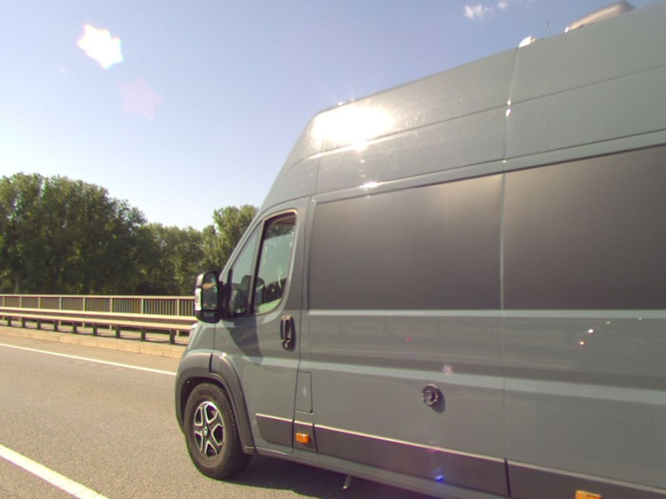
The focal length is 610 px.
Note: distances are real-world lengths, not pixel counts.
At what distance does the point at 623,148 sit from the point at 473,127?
2.61 feet

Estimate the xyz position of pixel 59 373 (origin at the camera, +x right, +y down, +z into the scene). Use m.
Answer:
(-4.68, 2.10, 11.04)

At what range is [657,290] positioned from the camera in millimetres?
2379

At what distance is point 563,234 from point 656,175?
1.48 ft

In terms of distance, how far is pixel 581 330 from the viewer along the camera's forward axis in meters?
2.57

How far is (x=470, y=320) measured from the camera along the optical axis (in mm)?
2937

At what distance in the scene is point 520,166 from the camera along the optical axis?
9.37 ft

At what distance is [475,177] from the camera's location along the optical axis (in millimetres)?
3069

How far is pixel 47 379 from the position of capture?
10.2m

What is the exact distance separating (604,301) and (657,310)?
0.75 ft

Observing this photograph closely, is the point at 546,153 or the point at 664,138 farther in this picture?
the point at 546,153

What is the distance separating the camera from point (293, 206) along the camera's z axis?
4.13 meters

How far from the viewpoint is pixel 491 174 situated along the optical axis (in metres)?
3.00

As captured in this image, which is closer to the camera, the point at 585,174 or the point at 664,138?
the point at 664,138

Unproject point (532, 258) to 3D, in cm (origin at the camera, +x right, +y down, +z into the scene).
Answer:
(93, 4, 277)

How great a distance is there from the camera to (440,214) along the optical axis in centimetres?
323

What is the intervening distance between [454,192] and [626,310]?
1.07 meters

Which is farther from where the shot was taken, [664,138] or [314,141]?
[314,141]

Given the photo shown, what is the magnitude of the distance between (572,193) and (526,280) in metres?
0.44

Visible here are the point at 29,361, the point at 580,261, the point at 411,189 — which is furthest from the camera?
the point at 29,361

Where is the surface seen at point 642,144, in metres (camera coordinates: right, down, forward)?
(1.29, -0.42, 2.45)

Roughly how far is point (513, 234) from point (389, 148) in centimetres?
97

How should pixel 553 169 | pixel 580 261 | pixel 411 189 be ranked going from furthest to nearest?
pixel 411 189
pixel 553 169
pixel 580 261
